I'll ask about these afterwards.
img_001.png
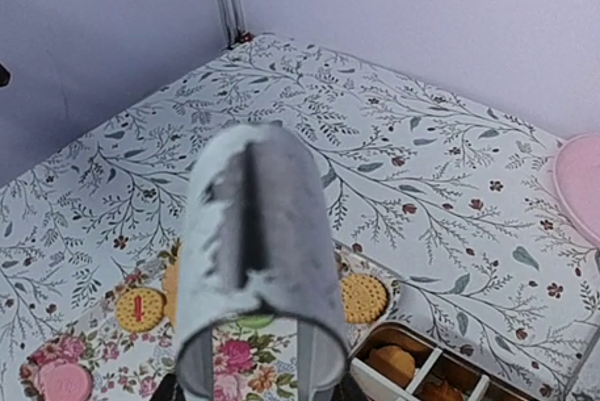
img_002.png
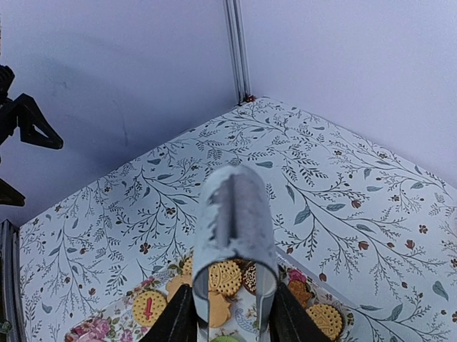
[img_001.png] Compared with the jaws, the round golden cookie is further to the left in the image.
